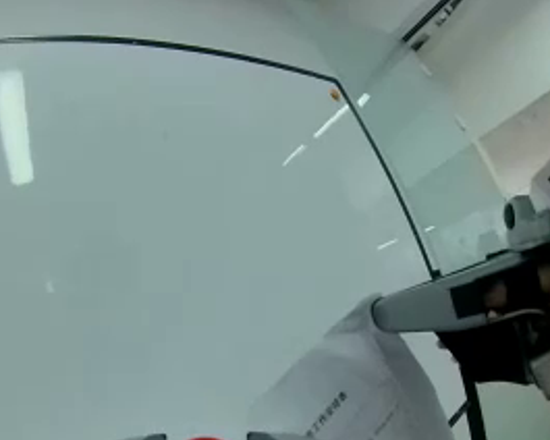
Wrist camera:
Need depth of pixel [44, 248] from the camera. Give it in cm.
I'd estimate 29.3 centimetres.
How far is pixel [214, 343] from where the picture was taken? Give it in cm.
Somewhere near 35.6 centimetres.
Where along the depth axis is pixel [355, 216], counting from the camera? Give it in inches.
Close to 25.2 inches.
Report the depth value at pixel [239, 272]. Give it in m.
Pixel [239, 272] sits about 0.424 metres away.
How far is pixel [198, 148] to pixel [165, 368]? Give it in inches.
roughly 13.1 inches
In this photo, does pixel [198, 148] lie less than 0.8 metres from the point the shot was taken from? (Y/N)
Y
